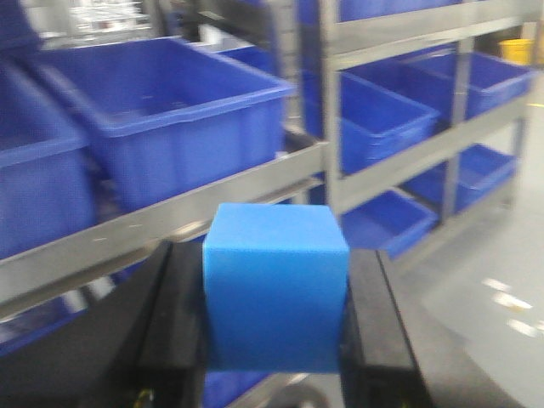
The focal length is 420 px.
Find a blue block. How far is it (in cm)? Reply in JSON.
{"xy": [276, 259], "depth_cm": 9.8}
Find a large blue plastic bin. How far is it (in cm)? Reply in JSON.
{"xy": [176, 118], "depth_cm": 66.8}
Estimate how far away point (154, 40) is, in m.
1.103
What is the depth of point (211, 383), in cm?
112.4
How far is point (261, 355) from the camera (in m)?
0.108
